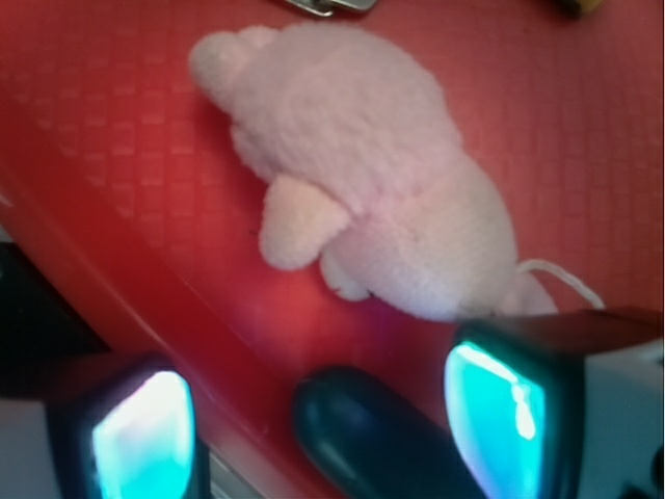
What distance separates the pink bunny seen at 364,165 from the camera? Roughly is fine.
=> about 6cm
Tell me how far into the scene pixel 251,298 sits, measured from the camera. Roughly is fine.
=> about 9cm
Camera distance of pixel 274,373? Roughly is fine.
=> about 9cm
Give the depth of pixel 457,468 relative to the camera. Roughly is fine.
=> about 8cm
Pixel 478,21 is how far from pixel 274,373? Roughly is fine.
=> about 11cm
